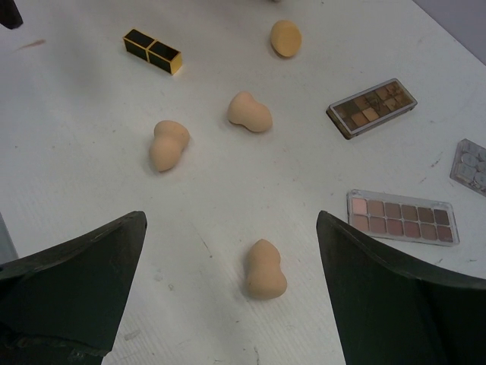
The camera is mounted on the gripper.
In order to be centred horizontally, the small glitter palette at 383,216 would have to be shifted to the left.
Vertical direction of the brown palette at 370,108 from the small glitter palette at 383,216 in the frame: up
